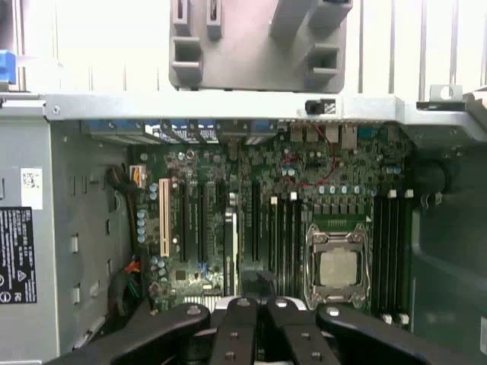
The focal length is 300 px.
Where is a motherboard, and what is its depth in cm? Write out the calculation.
Location: (236, 211)
Edge pixels: (137, 216), (374, 216)
Apparent size = 374 - 137 = 237 px
True size ≈ 19.7 cm
Distance from the camera = focal length × true size / apparent size = 300 × 19.7 / 237 = 24.9 cm
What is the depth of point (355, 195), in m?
0.253
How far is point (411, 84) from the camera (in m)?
0.272
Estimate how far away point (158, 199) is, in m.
0.243
